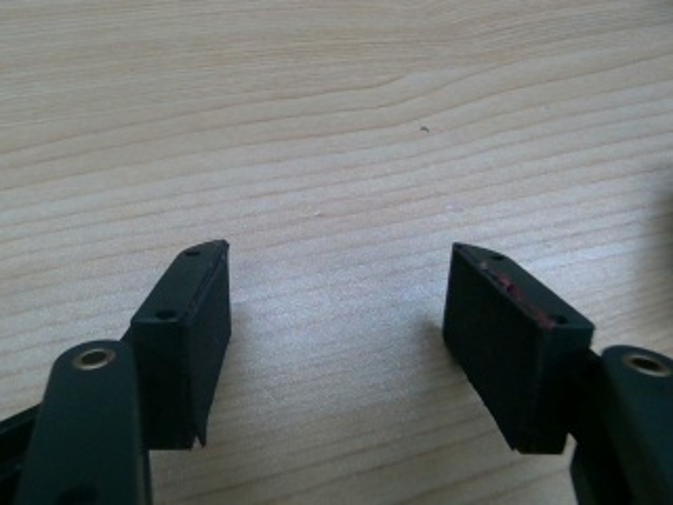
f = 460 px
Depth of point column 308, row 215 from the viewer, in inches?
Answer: 5.0 inches
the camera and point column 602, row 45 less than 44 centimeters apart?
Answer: yes
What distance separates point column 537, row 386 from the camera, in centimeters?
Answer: 7.1 centimeters
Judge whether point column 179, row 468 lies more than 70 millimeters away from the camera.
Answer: yes
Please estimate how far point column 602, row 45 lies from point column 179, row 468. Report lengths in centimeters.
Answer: 19.6 centimeters
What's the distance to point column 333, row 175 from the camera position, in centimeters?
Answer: 13.5 centimeters
